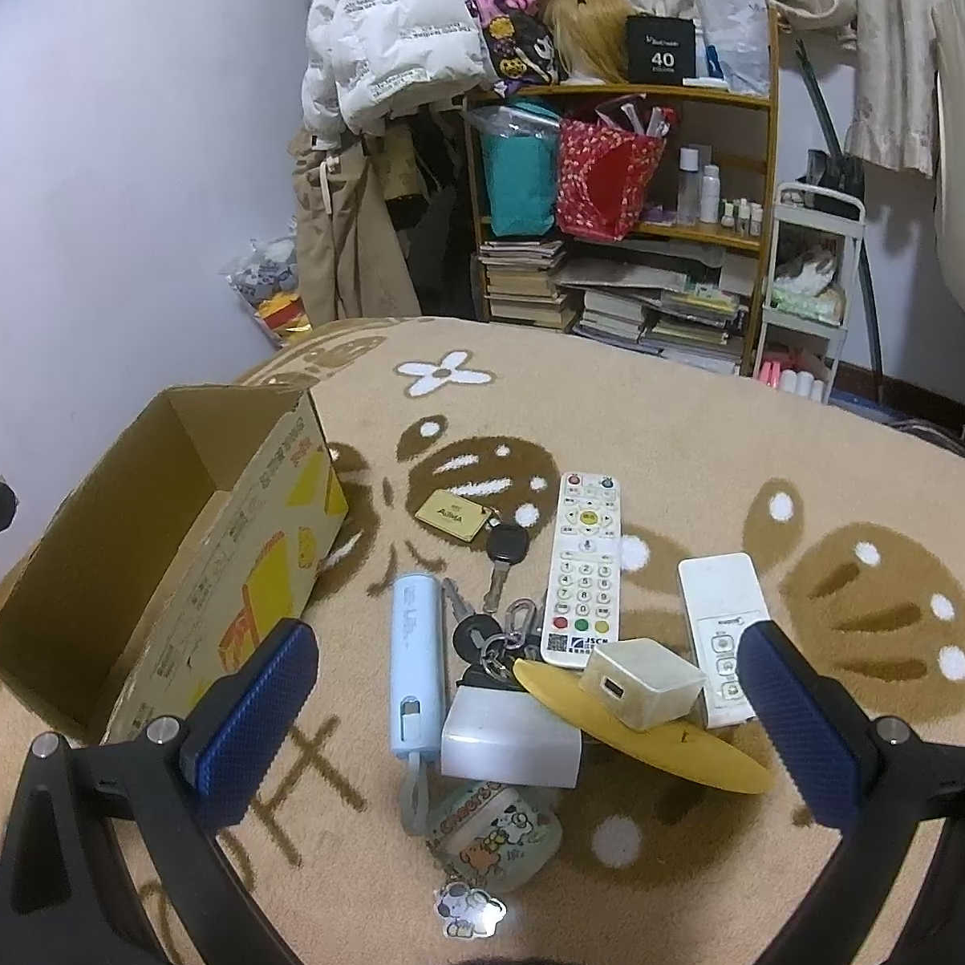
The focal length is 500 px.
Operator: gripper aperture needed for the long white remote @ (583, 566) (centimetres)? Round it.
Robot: 4 cm.
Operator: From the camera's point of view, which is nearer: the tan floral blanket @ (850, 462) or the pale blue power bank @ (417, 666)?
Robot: The pale blue power bank.
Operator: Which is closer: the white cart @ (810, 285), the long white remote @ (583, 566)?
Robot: The long white remote.
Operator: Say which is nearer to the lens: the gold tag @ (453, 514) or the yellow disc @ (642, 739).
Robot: The yellow disc.
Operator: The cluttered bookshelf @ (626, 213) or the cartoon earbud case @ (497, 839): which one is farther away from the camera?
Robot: The cluttered bookshelf.
